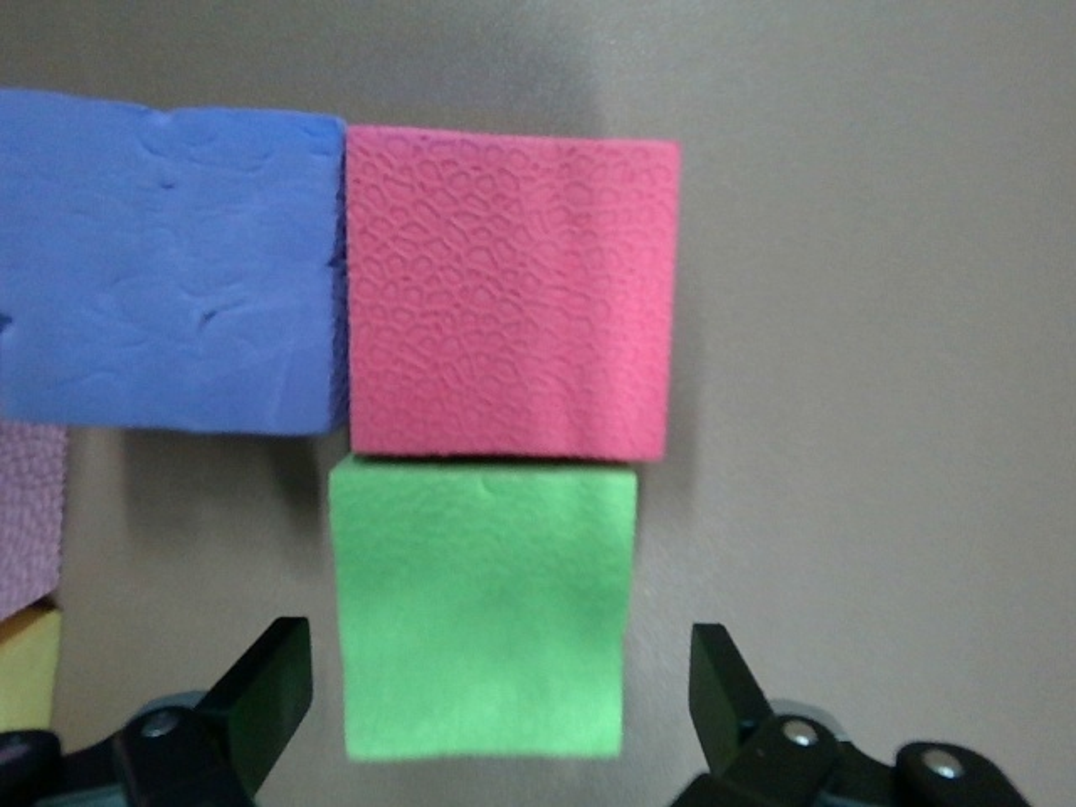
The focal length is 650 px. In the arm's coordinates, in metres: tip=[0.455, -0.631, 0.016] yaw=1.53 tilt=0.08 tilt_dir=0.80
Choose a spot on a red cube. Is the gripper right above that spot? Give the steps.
Red cube: pixel (513, 301)
Going straight down, the gripper lands at: (502, 657)
Offset right in the image: about 0.004 m
Offset up in the image: about 0.087 m
Image right, in the arm's axes = (cos(yaw), sin(yaw)) = (cos(1.53), sin(1.53)) = (0.041, 0.999)
Image up, in the arm's axes = (-sin(yaw), cos(yaw)) = (-0.999, 0.041)
Move = offset right * image right + offset up * image up = 0.004 * (0.041, 0.999) + 0.087 * (-0.999, 0.041) = (-0.087, 0.008) m
New position = tip + move = (0.455, -0.631) + (-0.087, 0.008) = (0.368, -0.623) m
Distance to move = sqrt((-0.087)^2 + 0.008^2) = 0.087 m
Lined up (within 0.02 m)? 0.087 >= 0.02, so no
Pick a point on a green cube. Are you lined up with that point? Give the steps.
Green cube: pixel (483, 611)
Going straight down, the gripper lands at: (502, 657)
Offset right in the image: about -0.003 m
Offset up in the image: about 0.026 m
Image right, in the arm's axes = (cos(yaw), sin(yaw)) = (cos(1.53), sin(1.53)) = (0.041, 0.999)
Image up, in the arm's axes = (-sin(yaw), cos(yaw)) = (-0.999, 0.041)
Move = offset right * image right + offset up * image up = -0.003 * (0.041, 0.999) + 0.026 * (-0.999, 0.041) = (-0.026, -0.002) m
New position = tip + move = (0.455, -0.631) + (-0.026, -0.002) = (0.429, -0.633) m
Distance to move = sqrt((-0.026)^2 + (-0.002)^2) = 0.026 m
Lined up (within 0.02 m)? 0.026 >= 0.02, so no
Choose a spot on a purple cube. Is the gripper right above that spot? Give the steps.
Purple cube: pixel (27, 511)
Going straight down, the gripper lands at: (502, 657)
Offset right in the image: about -0.120 m
Offset up in the image: about 0.039 m
Image right, in the arm's axes = (cos(yaw), sin(yaw)) = (cos(1.53), sin(1.53)) = (0.041, 0.999)
Image up, in the arm's axes = (-sin(yaw), cos(yaw)) = (-0.999, 0.041)
Move = offset right * image right + offset up * image up = -0.120 * (0.041, 0.999) + 0.039 * (-0.999, 0.041) = (-0.044, -0.118) m
New position = tip + move = (0.455, -0.631) + (-0.044, -0.118) = (0.411, -0.749) m
Distance to move = sqrt((-0.044)^2 + (-0.118)^2) = 0.126 m
Lined up (within 0.02 m)? 0.126 >= 0.02, so no
